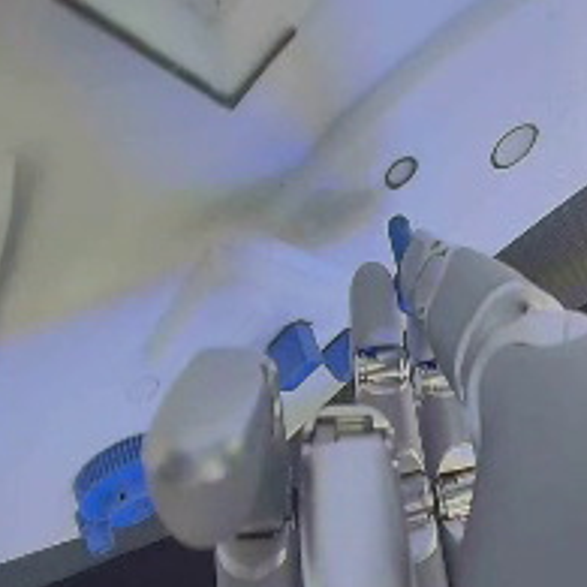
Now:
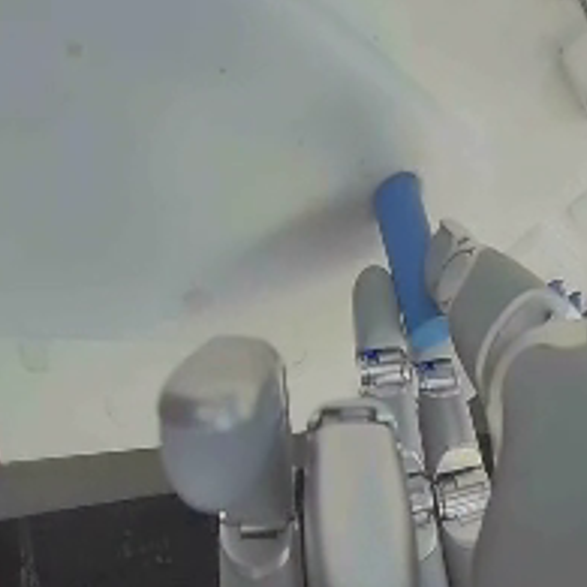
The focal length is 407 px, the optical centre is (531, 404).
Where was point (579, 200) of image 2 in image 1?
[269, 196]
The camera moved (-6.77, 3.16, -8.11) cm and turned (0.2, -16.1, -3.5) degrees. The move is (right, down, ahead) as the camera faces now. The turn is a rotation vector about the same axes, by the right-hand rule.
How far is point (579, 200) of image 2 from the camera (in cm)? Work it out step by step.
Same point in image 1: (269, 196)
Lens distortion: too large to triangulate
Depth ≈ 19.8 cm
